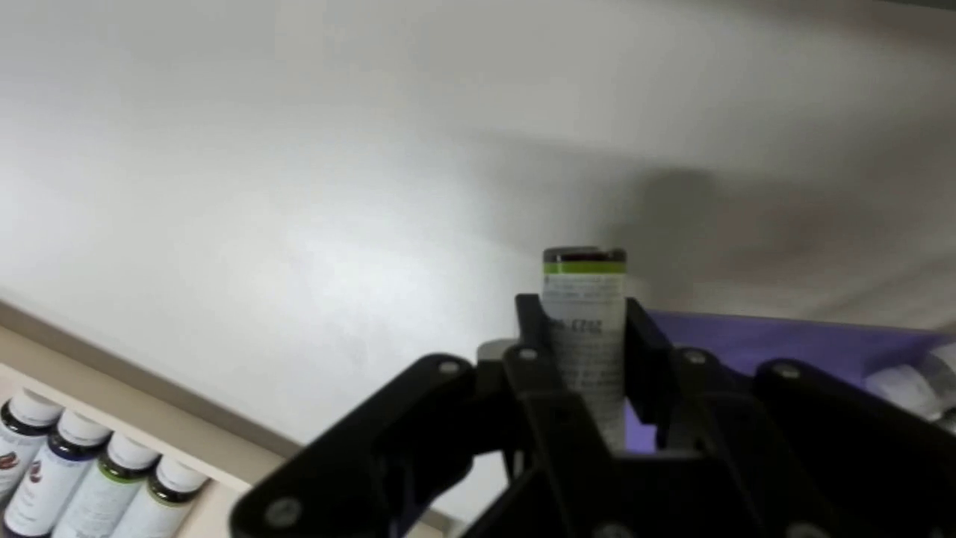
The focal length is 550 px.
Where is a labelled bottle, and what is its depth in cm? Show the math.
Location: (114, 479)
Opposite edges: (82, 480), (126, 508)
Apparent span = √((126 − 82)² + (508 − 480)²) = 52 px
Actual span ≈ 2.3 cm
Depth = focal length × actual span ÷ apparent span = 550 × 2.3 ÷ 52 = 24.3 cm
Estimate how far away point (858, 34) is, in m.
0.197
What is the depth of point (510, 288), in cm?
22.8
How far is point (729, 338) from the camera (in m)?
0.223
